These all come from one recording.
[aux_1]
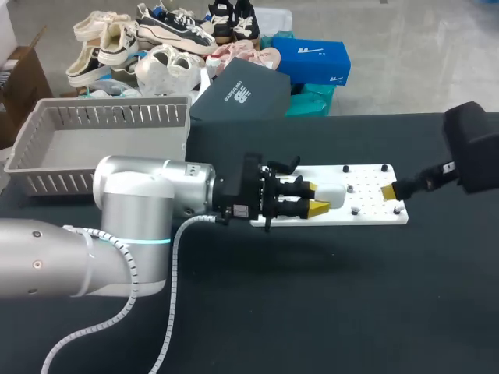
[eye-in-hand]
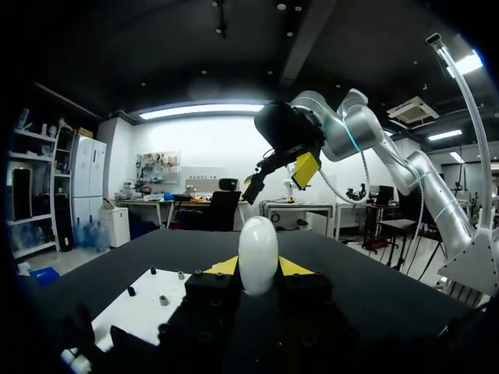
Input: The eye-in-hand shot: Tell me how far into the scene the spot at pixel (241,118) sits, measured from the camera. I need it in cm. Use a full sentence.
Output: Seen from the camera, the spot at pixel (241,118) lies at a depth of 310 cm.
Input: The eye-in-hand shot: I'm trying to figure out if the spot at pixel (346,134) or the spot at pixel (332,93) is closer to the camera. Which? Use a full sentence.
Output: Between the spot at pixel (346,134) and the spot at pixel (332,93), the one more in the foreground is the spot at pixel (346,134).
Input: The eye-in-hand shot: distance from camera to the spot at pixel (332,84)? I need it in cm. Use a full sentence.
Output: The estimated depth of the spot at pixel (332,84) from the camera is 270 cm.
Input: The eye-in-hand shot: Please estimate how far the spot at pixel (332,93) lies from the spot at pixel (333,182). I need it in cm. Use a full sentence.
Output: The distance from the spot at pixel (332,93) to the spot at pixel (333,182) is 210 cm.
